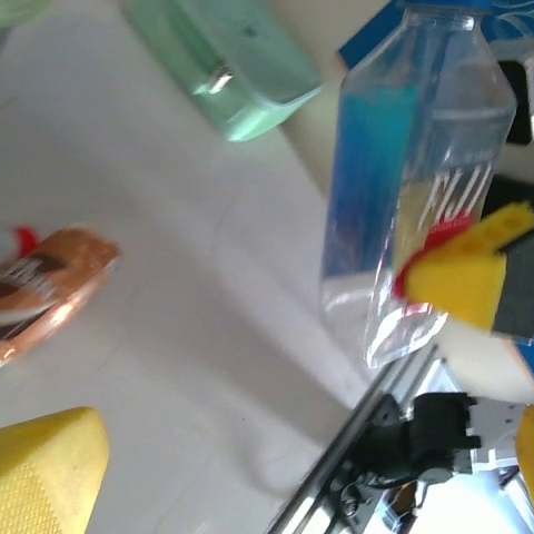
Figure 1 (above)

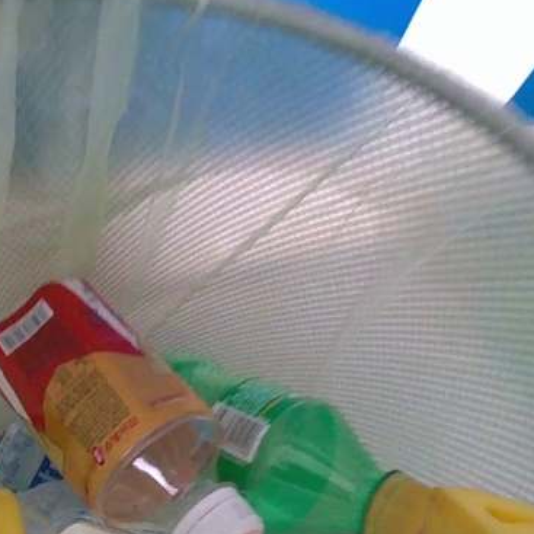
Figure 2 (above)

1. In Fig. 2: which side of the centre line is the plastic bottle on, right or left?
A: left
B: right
A
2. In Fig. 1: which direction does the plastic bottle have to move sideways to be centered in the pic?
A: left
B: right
A
